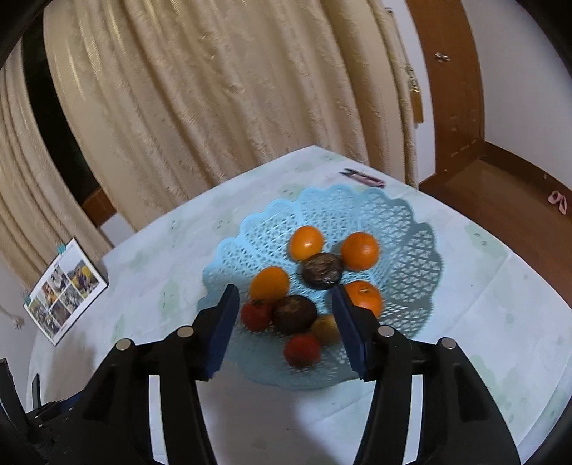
[request] What margin of depth does the spot at pixel (361, 192) have over the spot at pixel (363, 354), in millimeters?
[reply] Approximately 161 millimeters.
[request] Report the point-to-point distance between the spot at pixel (363, 354) and the blue lattice basket @ (357, 211). (Unit: millimeters)
[reply] Approximately 189 millimeters.
[request] What depth does the camera see the blue lattice basket @ (357, 211) at, in millimeters?
[reply] Approximately 235 millimeters.
[request] I'm trying to tell which is farther from the camera, the spot at pixel (169, 294) or the spot at pixel (414, 325).
[reply] The spot at pixel (169, 294).
[request] Tell me the distance between the camera and the spot at pixel (362, 290). (Unit: millimeters)
[reply] Approximately 159 millimeters.
[request] How far does the spot at pixel (233, 257) lie from the point of view of this shot, in millimeters?
[reply] Approximately 238 millimeters.
[request] What is the depth value of the spot at pixel (316, 262), in millimeters?
[reply] Approximately 207 millimeters.
